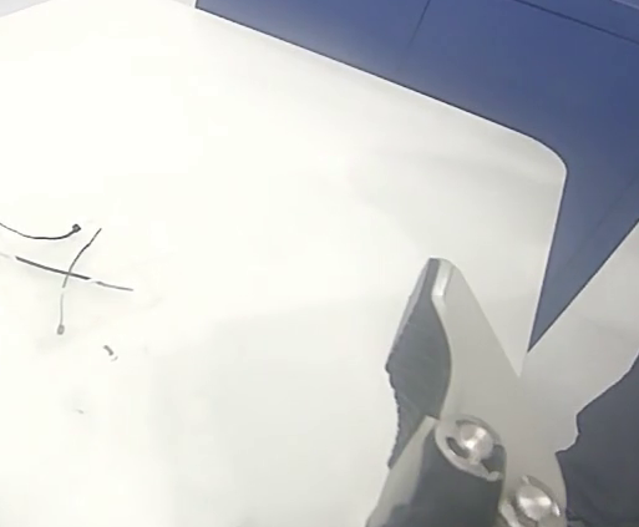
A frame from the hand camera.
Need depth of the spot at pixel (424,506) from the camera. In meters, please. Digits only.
0.081
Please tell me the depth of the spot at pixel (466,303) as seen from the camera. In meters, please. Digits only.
0.116
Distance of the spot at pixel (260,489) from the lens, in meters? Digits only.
0.311
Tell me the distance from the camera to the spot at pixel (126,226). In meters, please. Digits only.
0.418
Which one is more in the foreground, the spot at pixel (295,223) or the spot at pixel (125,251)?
spot at pixel (125,251)
